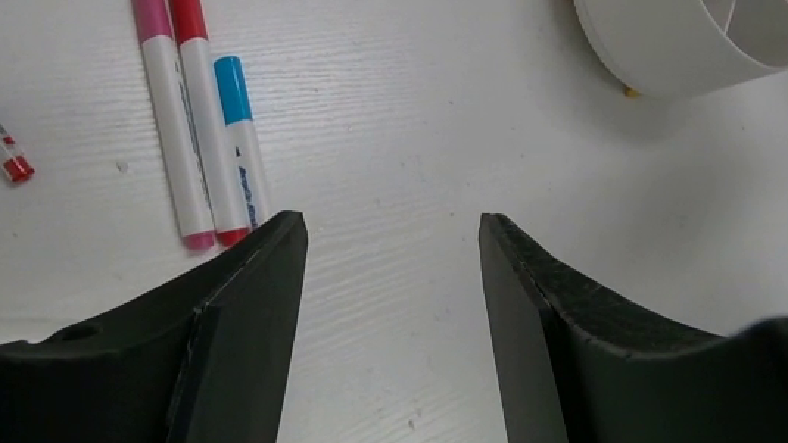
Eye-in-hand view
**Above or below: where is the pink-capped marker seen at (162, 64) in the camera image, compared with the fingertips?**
The pink-capped marker seen at (162, 64) appears above the fingertips in the camera image.

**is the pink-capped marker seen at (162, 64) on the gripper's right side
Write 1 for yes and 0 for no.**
0

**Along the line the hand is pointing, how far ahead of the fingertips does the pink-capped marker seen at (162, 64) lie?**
About 0.103 m along the axis.

